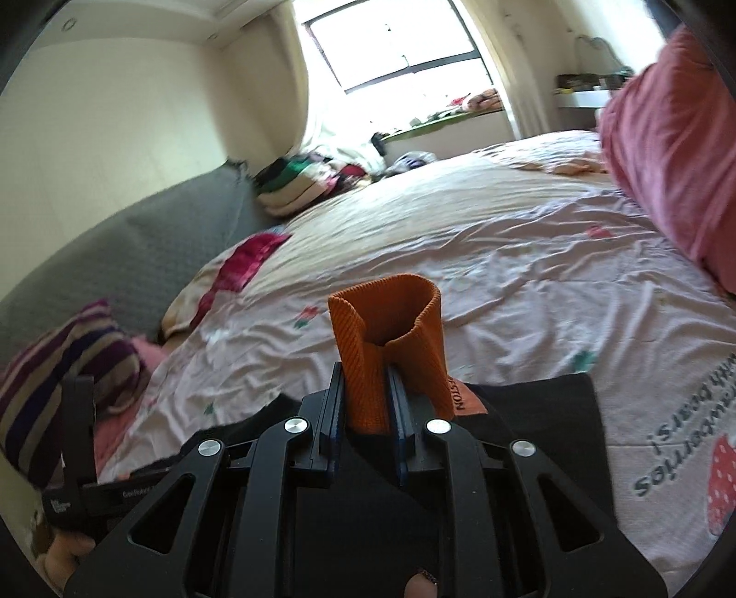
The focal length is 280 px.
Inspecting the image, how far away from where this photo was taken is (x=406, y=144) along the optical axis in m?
2.385

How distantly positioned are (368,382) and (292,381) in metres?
0.353

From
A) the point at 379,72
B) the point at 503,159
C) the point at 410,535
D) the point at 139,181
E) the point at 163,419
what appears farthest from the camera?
the point at 379,72

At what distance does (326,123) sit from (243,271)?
186.9cm

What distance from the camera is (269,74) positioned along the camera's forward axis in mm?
2030

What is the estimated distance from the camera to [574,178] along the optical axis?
582mm

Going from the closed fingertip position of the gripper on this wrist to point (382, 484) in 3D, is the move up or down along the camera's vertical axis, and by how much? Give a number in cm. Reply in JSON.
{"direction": "down", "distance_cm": 13.0}

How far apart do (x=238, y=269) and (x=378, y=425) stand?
1.045 m

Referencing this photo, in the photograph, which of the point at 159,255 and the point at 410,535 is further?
the point at 159,255

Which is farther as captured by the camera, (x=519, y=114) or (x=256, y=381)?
(x=519, y=114)

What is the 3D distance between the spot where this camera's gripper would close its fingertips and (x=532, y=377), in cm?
20.9

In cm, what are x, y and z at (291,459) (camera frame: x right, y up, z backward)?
(-2.0, -4.3, -6.6)

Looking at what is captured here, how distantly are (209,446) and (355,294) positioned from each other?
0.282ft

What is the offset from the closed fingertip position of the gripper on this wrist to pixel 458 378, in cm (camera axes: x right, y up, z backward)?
(10.5, -5.0, -17.3)

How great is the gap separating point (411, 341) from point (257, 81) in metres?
3.225

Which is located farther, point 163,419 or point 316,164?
point 316,164

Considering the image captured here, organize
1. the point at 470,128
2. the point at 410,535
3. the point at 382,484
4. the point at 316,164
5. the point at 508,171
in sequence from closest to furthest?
1. the point at 410,535
2. the point at 382,484
3. the point at 508,171
4. the point at 316,164
5. the point at 470,128

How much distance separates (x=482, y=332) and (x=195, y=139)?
2.267 metres

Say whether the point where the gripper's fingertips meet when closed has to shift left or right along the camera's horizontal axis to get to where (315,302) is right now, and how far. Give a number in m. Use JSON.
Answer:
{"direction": "left", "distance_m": 0.108}

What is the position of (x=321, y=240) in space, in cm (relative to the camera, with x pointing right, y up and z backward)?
(-16.3, 22.7, -100.9)

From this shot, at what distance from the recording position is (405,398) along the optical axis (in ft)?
0.298

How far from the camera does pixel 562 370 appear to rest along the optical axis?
23.1 cm

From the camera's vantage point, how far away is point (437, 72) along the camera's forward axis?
2.353m

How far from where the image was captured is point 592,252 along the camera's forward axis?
0.340m

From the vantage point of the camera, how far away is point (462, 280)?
0.447 m

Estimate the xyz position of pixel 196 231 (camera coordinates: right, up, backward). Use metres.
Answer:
(-0.879, 0.370, -1.246)

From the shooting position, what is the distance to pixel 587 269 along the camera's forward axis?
0.322m
